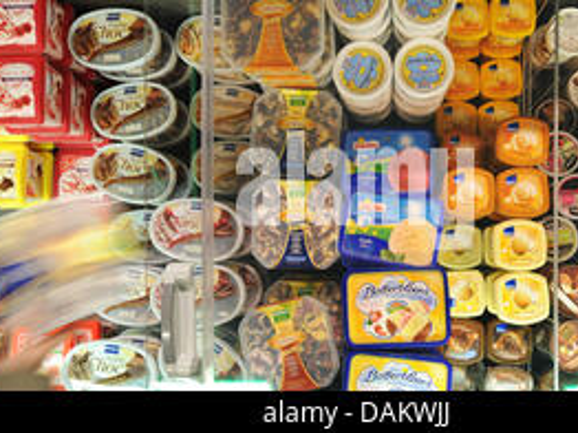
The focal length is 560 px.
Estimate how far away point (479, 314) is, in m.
1.01
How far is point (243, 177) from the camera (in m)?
0.91
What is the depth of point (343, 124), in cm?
89.9
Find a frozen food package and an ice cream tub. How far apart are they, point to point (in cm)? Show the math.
Frozen food package: at (395, 310), depth: about 90.5 cm
Ice cream tub: at (395, 372), depth: about 89.3 cm
Offset in the image plane: about 9.6 cm
Depth offset = 90.5 - 89.3 = 1.2 cm
Distance = sqrt(offset in the image plane^2 + depth offset^2) = sqrt(9.6^2 + 1.2^2) = 9.7 cm
